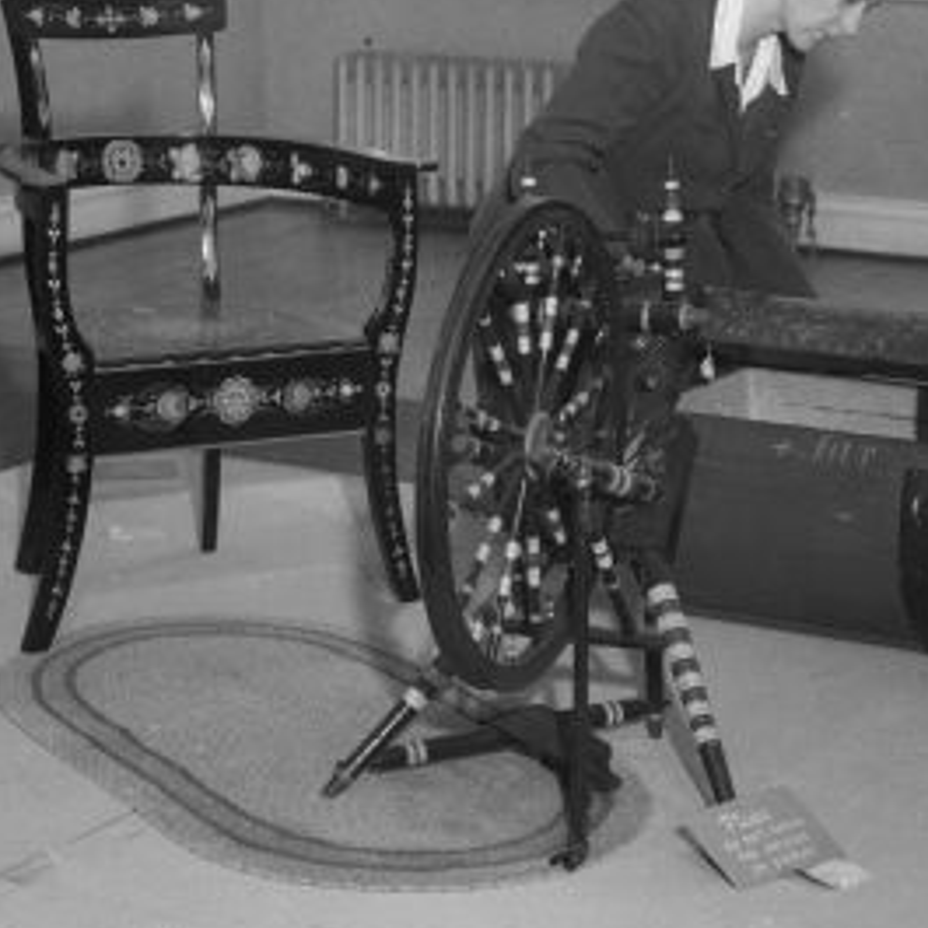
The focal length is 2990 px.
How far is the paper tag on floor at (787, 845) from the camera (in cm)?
336.3
